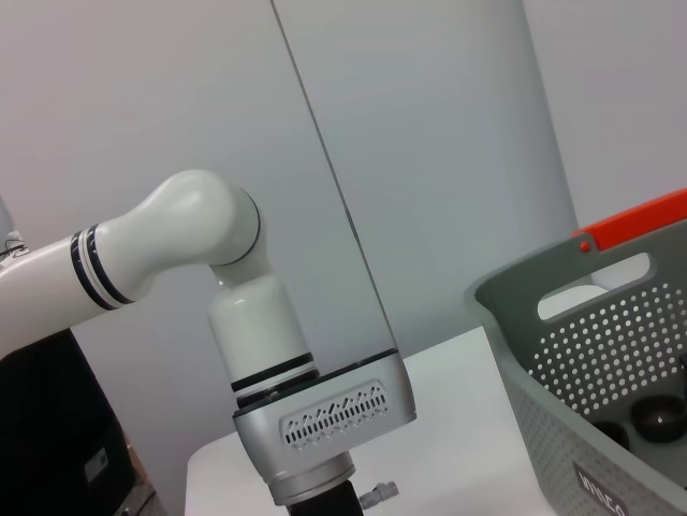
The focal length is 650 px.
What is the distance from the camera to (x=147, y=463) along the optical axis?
0.953m

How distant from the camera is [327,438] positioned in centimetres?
42.4

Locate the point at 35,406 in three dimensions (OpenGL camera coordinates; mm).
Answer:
(-421, -194, -880)

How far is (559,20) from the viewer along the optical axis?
76.1 centimetres

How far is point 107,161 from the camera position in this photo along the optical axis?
0.836 metres

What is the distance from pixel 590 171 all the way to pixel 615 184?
0.042m

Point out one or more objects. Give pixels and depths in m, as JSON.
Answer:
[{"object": "bin", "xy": [601, 355], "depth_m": 0.576}]

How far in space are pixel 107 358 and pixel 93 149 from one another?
0.285m

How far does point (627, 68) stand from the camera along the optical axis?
70.3 cm

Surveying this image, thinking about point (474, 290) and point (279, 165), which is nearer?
point (474, 290)

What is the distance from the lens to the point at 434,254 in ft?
2.980

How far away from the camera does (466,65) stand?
84.2cm

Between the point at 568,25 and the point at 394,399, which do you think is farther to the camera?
the point at 568,25

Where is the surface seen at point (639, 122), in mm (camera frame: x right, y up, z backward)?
(315, 153, -715)

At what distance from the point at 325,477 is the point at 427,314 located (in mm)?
523

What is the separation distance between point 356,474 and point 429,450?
0.080 meters

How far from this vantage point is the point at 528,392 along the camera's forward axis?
424 millimetres
